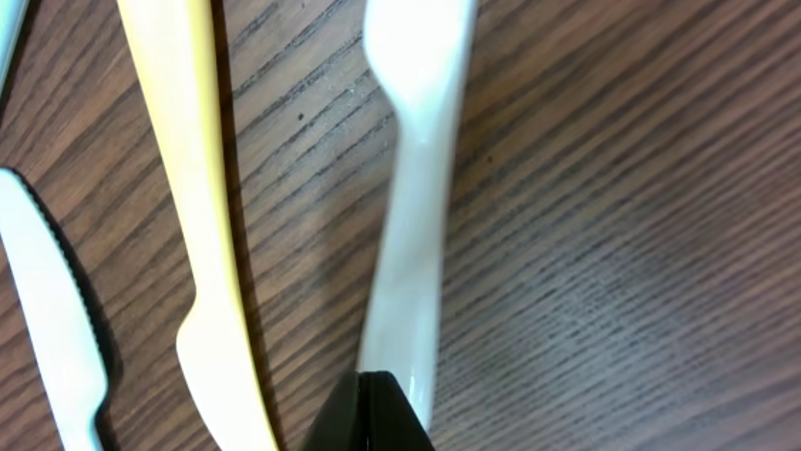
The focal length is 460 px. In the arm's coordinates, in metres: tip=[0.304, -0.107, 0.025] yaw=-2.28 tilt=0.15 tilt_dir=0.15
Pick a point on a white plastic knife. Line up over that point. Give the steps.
White plastic knife: at (69, 357)
Spot straight below the gripper: (374, 316)
Offset right in the picture ≈ -0.093 m
Offset up in the picture ≈ -0.019 m
Picture right, in the arm's axes = (cos(yaw), sin(yaw)) = (cos(-2.28), sin(-2.28)) = (-0.651, -0.759)
Picture up, in the arm's axes = (-sin(yaw), cos(yaw)) = (0.759, -0.651)
Move = offset right × picture right + offset up × picture up = -0.093 × (-0.651, -0.759) + (-0.019) × (0.759, -0.651) = (0.046, 0.083) m
New position = tip + move = (0.304, -0.107) + (0.046, 0.083) = (0.350, -0.024) m
Distance to move = √(0.046² + 0.083²) = 0.095 m
Lined up already (within 0.02 m)? 0.095 ≥ 0.02, so no
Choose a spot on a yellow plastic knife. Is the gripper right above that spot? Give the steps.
Yellow plastic knife: at (162, 2)
Spot straight below the gripper: (374, 316)
Offset right in the picture ≈ -0.049 m
Offset up in the picture ≈ 0.078 m
Picture right, in the arm's axes = (cos(yaw), sin(yaw)) = (cos(-2.28), sin(-2.28)) = (-0.651, -0.759)
Picture up, in the arm's axes = (-sin(yaw), cos(yaw)) = (0.759, -0.651)
Move = offset right × picture right + offset up × picture up = -0.049 × (-0.651, -0.759) + 0.078 × (0.759, -0.651) = (0.091, -0.014) m
New position = tip + move = (0.304, -0.107) + (0.091, -0.014) = (0.395, -0.121) m
Distance to move = √(0.091² + (-0.014)²) = 0.092 m
Lined up (within 0.02 m)? 0.092 ≥ 0.02, so no
